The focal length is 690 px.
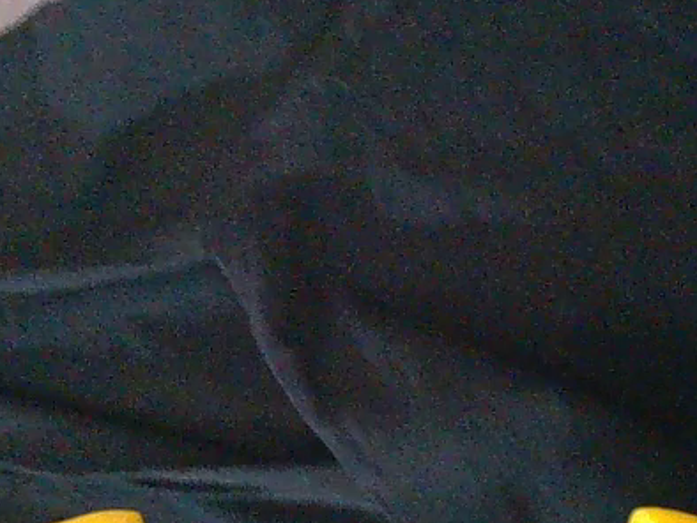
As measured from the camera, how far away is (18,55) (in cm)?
28.9

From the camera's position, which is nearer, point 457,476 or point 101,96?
point 457,476

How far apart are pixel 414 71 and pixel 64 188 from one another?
0.532 feet

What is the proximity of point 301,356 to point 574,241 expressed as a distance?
75 mm

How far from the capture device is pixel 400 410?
0.545 feet

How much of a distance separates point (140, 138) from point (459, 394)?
143 mm

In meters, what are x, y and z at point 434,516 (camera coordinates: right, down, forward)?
(0.020, 0.060, 0.159)

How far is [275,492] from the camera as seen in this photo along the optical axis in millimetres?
202

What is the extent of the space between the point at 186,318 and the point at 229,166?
0.054 m

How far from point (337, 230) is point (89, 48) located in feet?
0.447

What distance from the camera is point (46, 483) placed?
0.286 meters

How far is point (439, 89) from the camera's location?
0.163m

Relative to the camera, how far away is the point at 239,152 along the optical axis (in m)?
0.203

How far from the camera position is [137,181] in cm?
23.7

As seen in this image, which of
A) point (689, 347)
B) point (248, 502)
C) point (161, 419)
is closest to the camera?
point (689, 347)

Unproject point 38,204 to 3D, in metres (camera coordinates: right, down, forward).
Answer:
(-0.124, -0.023, 0.283)

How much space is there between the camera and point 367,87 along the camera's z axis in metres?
0.174

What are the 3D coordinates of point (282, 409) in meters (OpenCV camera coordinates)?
(-0.019, 0.043, 0.203)

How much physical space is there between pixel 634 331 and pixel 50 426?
0.232 meters

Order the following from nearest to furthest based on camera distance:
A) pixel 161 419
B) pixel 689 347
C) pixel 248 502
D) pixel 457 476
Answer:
pixel 689 347 → pixel 457 476 → pixel 248 502 → pixel 161 419

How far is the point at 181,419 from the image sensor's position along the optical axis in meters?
0.232

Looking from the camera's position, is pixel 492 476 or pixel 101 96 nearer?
pixel 492 476

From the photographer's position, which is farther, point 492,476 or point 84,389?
point 84,389
